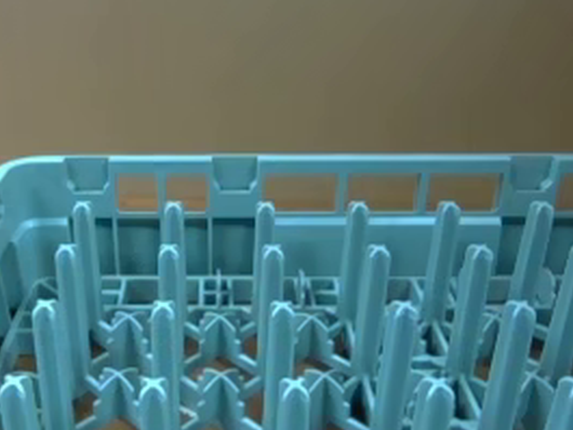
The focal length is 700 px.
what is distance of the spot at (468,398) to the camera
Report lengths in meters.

0.388 meters

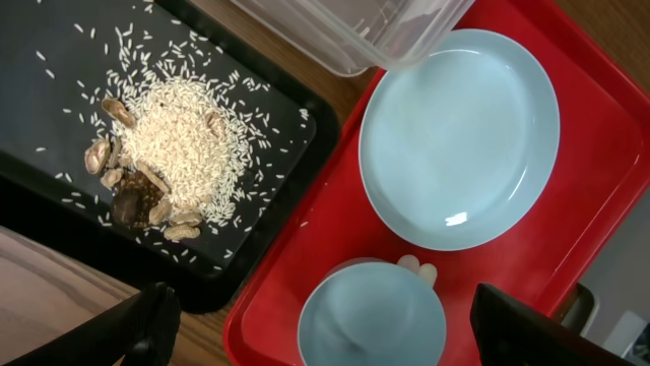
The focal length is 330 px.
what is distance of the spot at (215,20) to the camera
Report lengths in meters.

0.218 meters

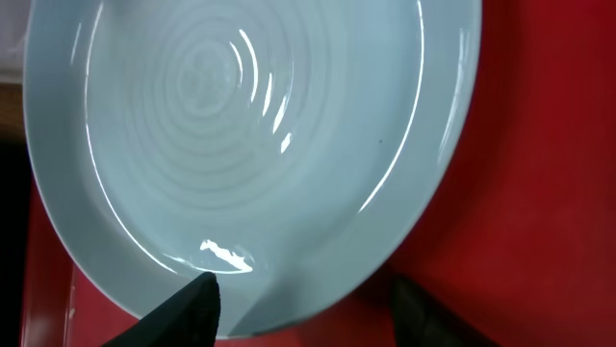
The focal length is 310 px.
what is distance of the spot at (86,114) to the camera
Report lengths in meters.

0.158 meters

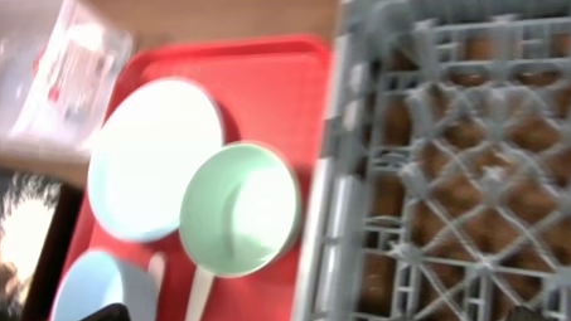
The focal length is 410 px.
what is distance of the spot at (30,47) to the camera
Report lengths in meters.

0.657 meters

